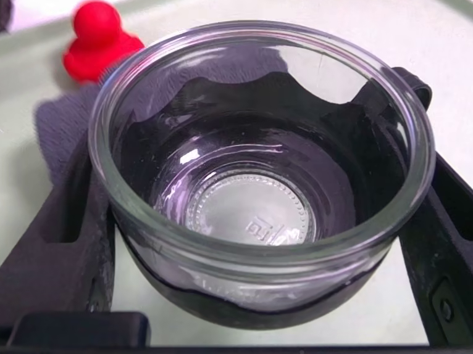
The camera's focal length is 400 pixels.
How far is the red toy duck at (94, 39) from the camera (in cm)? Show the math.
Physical size ≈ 4.0 cm
Edge pixels: (63, 63), (120, 20)
Size in the image = √((120 − 63)² + (63 − 20)²) = 71 px
Depth = focal length × physical size ÷ size in the image = 400 × 4.0 ÷ 71 = 22.5 cm
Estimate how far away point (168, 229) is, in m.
0.077
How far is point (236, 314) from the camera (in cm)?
8.8
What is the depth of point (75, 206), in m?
0.092
